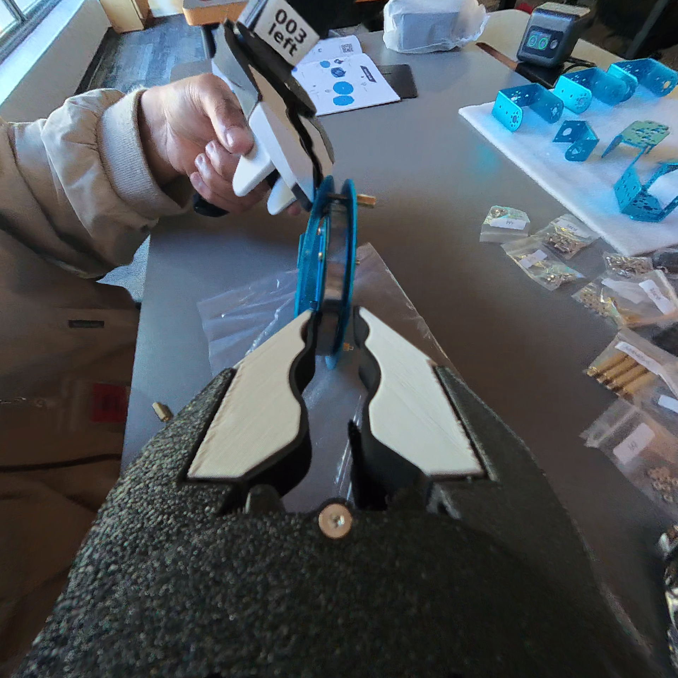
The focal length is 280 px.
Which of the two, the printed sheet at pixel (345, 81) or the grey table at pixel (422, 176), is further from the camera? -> printed sheet
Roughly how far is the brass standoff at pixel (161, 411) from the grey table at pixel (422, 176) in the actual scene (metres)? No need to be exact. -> 0.37
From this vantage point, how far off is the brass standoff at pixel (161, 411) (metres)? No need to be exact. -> 0.21
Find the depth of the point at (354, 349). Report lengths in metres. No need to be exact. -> 0.23
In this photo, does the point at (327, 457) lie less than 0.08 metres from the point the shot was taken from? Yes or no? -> no
